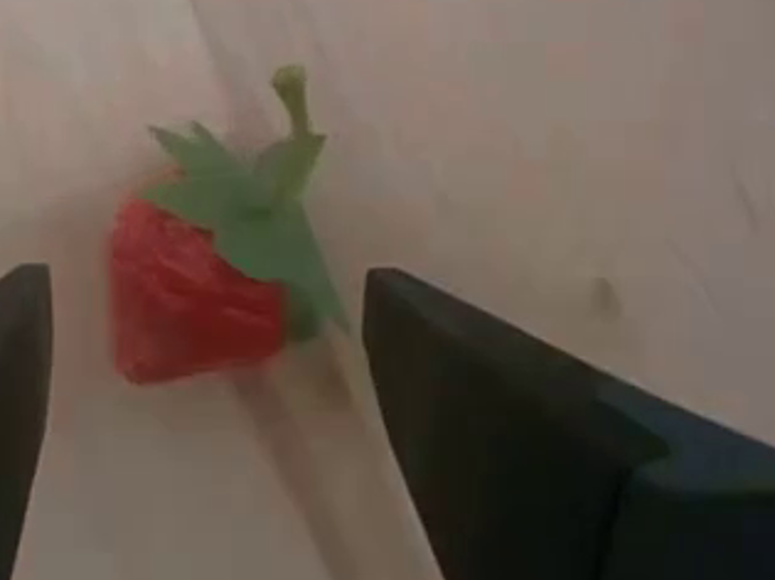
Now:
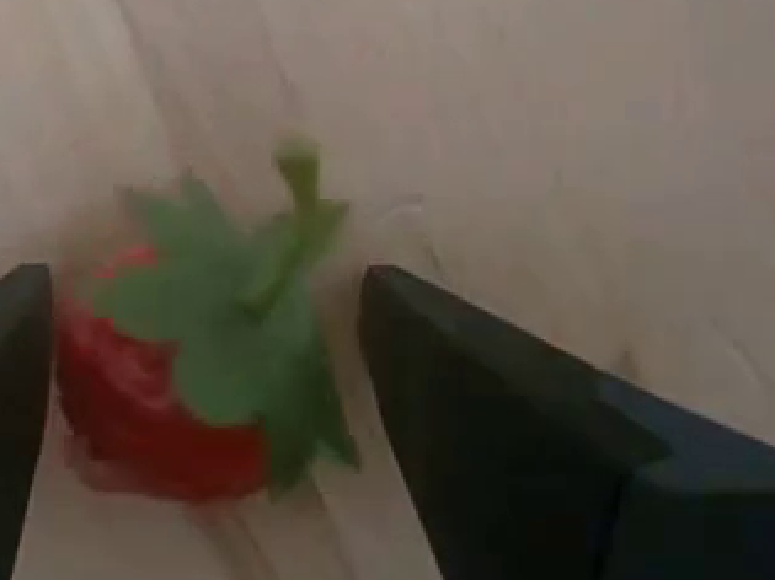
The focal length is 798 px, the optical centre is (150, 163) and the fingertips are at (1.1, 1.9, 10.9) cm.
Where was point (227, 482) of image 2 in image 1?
[252, 351]
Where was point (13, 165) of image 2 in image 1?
[97, 127]
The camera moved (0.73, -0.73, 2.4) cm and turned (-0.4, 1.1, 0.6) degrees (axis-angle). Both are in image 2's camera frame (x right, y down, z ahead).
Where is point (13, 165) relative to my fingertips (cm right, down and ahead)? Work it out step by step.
In image 1: (97, 127)
Lens distortion: small
With the camera's turn undone = (97, 127) rotated by (0.4, -1.1, -0.6) degrees = (81, 122)
Disparity in x = 81 − 13 = 68 px
Pixels from centre = 81 − 150 = -69 px
Depth = (focal length × move right − pixels from centre × move ahead) ÷ disparity = (798 × 0.73 − (-69) × 2.4) ÷ 68 = (582.54 − (-165.6)) ÷ 68 = 748.14 ÷ 68 = 11.0 cm
Right of the camera = (x − centre x) × depth ÷ focal length = (13 − 150) × 11.0 ÷ 798 = -1.9 cm
Down from the camera = (y − centre y) × depth ÷ focal length = (165 − 163) × 11.0 ÷ 798 = 0.0 cm
From the fingertips = (right, down, depth) − fingertips = (-1.9, 0.0, 11.0) − (1.1, 1.9, 10.9) = (-3.0, -1.9, 0.1) cm
Between the fingers? maybe
